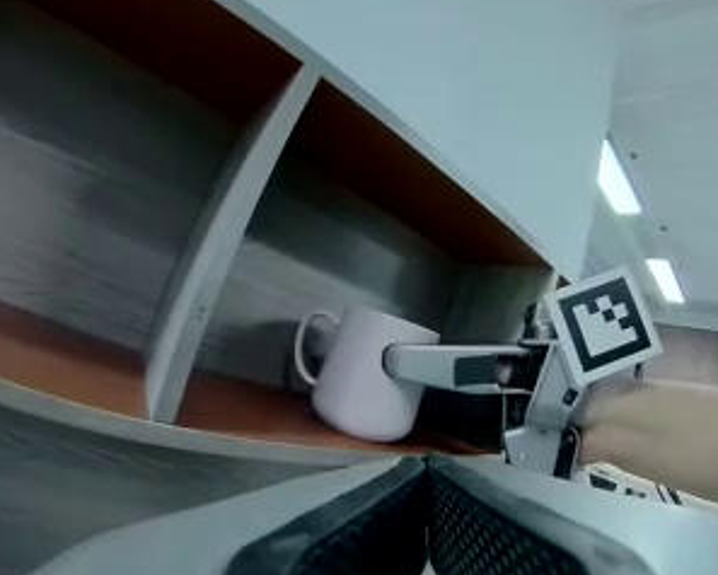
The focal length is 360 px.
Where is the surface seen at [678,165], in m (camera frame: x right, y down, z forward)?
(2.230, -0.868, 1.925)

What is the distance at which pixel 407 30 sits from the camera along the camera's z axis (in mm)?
373

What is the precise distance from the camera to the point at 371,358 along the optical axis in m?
0.264

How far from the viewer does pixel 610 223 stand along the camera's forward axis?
3.017 m

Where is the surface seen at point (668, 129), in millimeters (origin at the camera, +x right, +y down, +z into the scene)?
(1915, -1003, 1691)

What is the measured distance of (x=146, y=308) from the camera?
0.273 meters

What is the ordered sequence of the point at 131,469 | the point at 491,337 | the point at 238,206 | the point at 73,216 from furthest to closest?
the point at 491,337, the point at 131,469, the point at 73,216, the point at 238,206

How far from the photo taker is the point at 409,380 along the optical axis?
0.249 m

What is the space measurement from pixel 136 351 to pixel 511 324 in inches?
14.25

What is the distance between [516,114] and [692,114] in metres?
2.097

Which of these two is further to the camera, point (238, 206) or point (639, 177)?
point (639, 177)

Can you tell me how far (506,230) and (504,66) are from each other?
1.115ft

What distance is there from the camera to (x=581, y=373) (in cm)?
19.1

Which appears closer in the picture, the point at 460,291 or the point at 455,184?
the point at 455,184

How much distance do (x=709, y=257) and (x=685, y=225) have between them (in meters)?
0.730

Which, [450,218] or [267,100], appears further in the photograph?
[450,218]

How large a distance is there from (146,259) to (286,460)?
18.4 centimetres

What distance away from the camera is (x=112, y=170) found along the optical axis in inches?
9.77

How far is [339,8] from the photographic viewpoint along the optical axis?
12.82 inches

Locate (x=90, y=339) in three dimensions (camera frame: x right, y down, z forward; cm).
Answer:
(-19.7, 3.8, 24.2)

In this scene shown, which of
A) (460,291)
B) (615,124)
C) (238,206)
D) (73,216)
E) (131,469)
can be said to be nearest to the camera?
(238,206)

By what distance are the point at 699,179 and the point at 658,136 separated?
576 mm

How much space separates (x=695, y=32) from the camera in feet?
3.471
